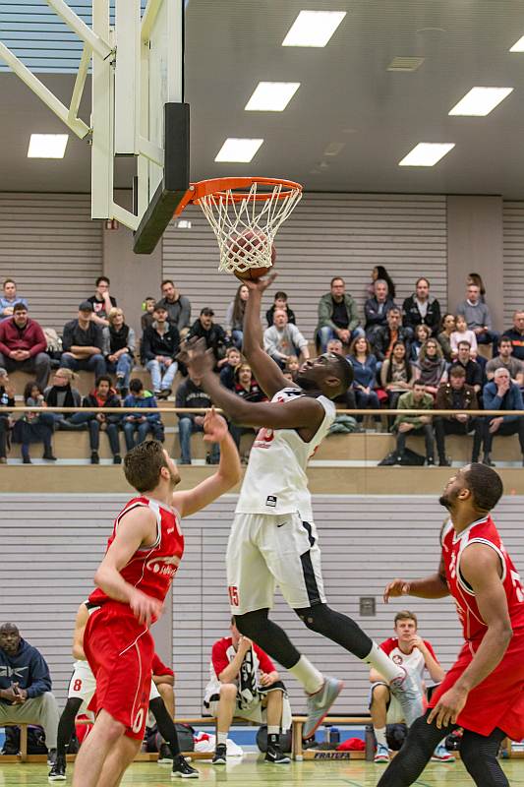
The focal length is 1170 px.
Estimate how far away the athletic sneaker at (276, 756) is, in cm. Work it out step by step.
Opposite edges: (264, 757), (289, 757)
Real size across the view ≈ 26.4 cm
Apparent size = 289 − 264 = 25 px
Depth = focal length × real size ÷ apparent size = 1170 × 26.4 ÷ 25 = 1235.5 cm
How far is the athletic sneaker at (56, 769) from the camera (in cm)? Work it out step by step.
Opposite edges: (56, 754), (55, 781)
Real size across the view ≈ 25.1 cm
Apparent size = √((56 − 55)² + (781 − 754)²) = 27 px
Depth = focal length × real size ÷ apparent size = 1170 × 25.1 ÷ 27 = 1087.7 cm
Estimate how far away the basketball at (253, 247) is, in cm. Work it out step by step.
Opposite edges: (252, 231), (252, 281)
Real size across the view ≈ 29.8 cm
Apparent size = 281 − 231 = 50 px
Depth = focal length × real size ÷ apparent size = 1170 × 29.8 ÷ 50 = 697.3 cm
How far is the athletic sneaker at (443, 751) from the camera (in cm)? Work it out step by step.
Opposite edges: (439, 744), (453, 762)
Real size across the view ≈ 24.5 cm
Apparent size = √((453 − 439)² + (762 − 744)²) = 23 px
Depth = focal length × real size ÷ apparent size = 1170 × 24.5 ÷ 23 = 1246.3 cm
